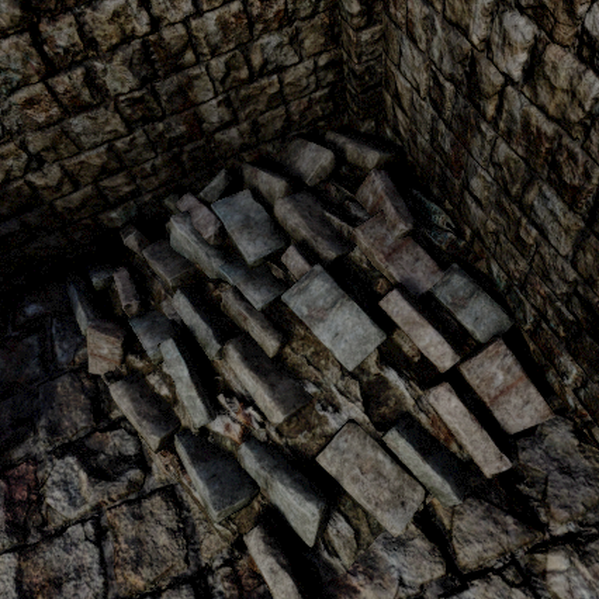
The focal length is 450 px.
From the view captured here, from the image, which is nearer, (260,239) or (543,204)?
(543,204)

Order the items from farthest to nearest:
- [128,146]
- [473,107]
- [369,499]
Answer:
[128,146], [369,499], [473,107]

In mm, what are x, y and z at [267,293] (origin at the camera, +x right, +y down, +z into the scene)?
(-308, -67, 4330)

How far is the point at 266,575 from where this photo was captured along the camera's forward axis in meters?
3.73

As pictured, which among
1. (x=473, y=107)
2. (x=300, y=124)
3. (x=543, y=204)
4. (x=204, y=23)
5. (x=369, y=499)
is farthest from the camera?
(x=300, y=124)

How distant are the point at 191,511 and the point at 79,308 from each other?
2763 millimetres

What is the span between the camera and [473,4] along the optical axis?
302 cm

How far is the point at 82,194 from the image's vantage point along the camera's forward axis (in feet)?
17.2

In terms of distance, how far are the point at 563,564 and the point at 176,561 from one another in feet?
10.7

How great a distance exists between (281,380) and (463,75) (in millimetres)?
2947

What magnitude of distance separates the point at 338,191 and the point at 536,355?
2567mm

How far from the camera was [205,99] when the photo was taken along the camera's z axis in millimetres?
4782

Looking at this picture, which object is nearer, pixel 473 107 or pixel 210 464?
pixel 473 107

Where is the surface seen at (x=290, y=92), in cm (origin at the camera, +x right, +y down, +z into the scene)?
(-11, -238, 506)

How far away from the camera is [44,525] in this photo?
4566mm

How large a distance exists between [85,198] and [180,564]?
13.3 ft

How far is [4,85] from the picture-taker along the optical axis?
4011mm

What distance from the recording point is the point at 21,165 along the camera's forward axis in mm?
4701

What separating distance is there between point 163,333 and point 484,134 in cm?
348

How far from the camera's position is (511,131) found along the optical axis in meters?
3.18

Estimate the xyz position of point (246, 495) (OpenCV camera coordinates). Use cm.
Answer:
(-47, 172, 402)

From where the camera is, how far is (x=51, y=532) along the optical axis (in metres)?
4.52

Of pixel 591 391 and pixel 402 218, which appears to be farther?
pixel 402 218
